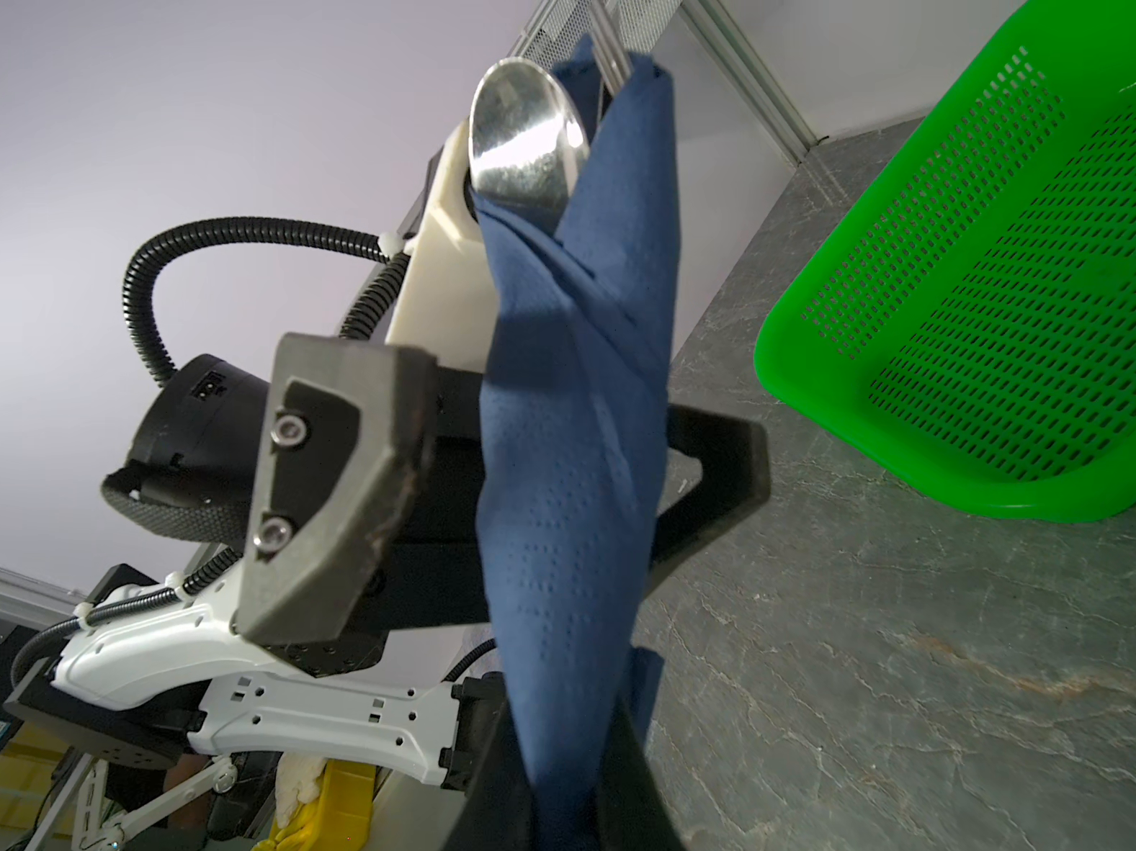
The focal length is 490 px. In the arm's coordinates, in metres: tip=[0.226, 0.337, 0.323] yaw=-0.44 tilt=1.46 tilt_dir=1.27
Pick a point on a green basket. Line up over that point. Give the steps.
Green basket: pixel (1001, 331)
Where the gripper would land: below the image
Gap right in the image ≈ 0.159 m
Gap up in the image ≈ 0.276 m
Image right, in the arm's axes = (cos(yaw), sin(yaw)) = (cos(-0.44), sin(-0.44)) = (0.905, -0.426)
Image up, in the arm's axes = (-sin(yaw), cos(yaw)) = (0.426, 0.905)
Move = gap right × image right + gap up × image up = 0.159 × (0.905, -0.426) + 0.276 × (0.426, 0.905) = (0.261, 0.182) m
Goal = tip + move = (0.226, 0.337) + (0.261, 0.182) = (0.487, 0.519) m
Length of the move = √(0.261² + 0.182²) = 0.318 m
Lined up before the move (within 0.02 m)? 0.318 ≥ 0.02, so no
